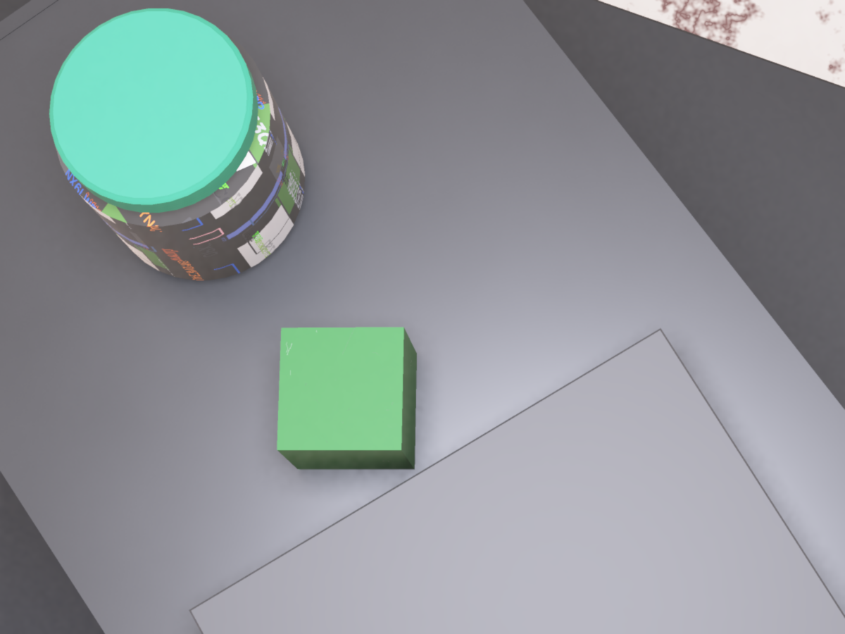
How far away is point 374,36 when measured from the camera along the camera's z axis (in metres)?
0.86

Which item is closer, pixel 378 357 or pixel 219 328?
pixel 378 357

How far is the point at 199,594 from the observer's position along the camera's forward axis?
31.95 inches

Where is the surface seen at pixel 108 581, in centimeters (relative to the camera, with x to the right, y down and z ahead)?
(-13.3, 11.2, 81.7)

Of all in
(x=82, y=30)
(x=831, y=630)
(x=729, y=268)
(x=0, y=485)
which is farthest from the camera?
(x=0, y=485)

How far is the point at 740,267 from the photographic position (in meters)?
1.13

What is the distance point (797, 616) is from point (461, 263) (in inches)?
8.19

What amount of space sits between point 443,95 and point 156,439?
196mm

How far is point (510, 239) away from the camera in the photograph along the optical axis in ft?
2.73

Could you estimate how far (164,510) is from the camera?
821mm

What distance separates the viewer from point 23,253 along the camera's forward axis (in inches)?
33.65

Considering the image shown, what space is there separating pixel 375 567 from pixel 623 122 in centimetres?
47.0

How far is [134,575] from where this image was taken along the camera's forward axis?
0.82 m

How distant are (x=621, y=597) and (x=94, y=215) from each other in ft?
0.95

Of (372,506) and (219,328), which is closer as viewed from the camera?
(372,506)

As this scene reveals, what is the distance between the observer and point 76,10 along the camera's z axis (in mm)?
879

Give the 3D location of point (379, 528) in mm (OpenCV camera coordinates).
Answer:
(-17, 84, 768)
